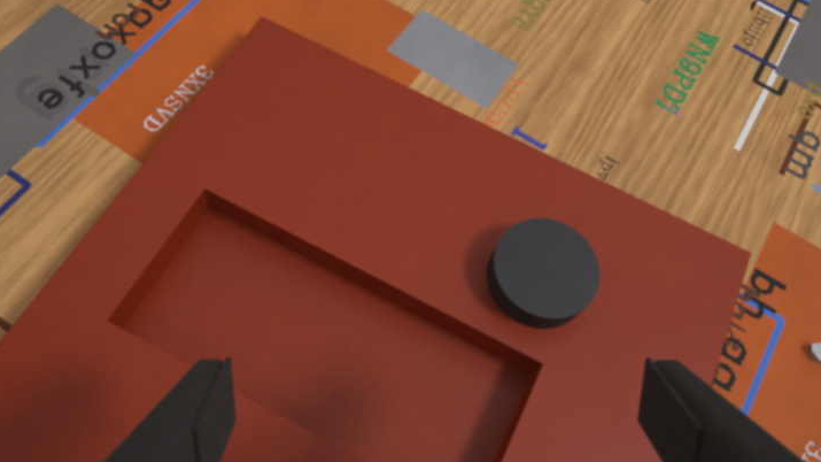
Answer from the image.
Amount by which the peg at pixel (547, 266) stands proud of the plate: 1.1 centimetres
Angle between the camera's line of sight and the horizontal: 63 deg
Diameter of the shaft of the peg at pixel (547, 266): 3.4 centimetres
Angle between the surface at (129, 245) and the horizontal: 0 deg
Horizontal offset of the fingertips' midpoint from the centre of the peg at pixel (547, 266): 6.9 centimetres
